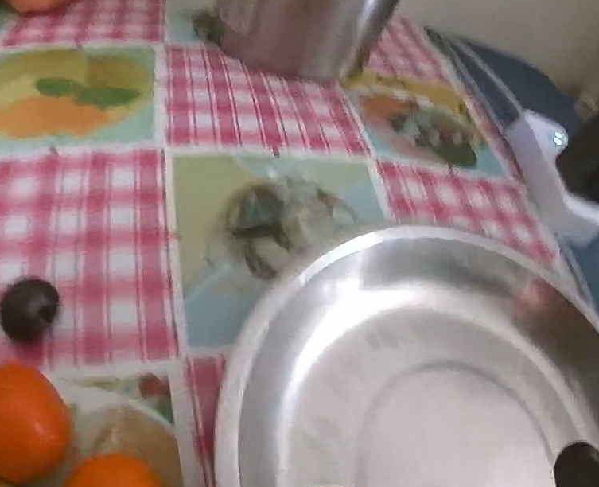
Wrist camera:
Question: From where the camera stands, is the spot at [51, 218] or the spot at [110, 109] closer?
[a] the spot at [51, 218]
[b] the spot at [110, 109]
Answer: [a]

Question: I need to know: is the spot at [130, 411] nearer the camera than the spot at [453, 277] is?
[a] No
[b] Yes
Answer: [b]

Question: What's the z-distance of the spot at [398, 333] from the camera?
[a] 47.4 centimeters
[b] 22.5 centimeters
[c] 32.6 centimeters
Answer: [b]

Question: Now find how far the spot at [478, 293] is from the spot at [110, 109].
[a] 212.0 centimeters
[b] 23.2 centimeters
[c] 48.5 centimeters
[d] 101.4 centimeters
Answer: [b]

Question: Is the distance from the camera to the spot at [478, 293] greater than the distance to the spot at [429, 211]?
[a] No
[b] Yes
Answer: [a]

